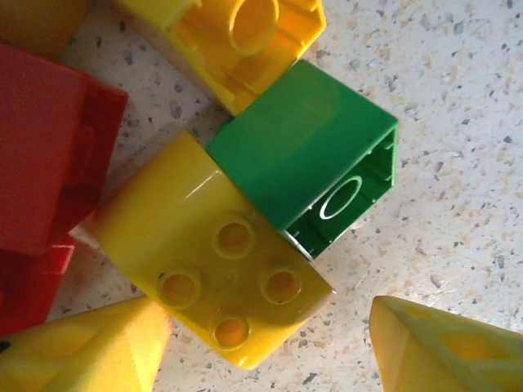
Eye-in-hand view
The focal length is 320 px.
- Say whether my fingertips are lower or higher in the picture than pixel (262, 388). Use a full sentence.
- The fingertips are higher in the picture.
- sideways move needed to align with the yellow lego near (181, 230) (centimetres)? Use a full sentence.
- Compared with the fingertips, the yellow lego near (181, 230) sits off to the side by 2cm left.
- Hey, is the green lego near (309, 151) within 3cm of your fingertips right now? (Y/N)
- N
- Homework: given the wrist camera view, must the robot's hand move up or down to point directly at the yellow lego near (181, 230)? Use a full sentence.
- From the wrist cam's viewpoint, getting the tool on the yellow lego near (181, 230) means going up.
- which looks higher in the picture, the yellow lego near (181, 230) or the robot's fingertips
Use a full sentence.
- In the picture, the yellow lego near (181, 230) appears higher than the robot's fingertips.
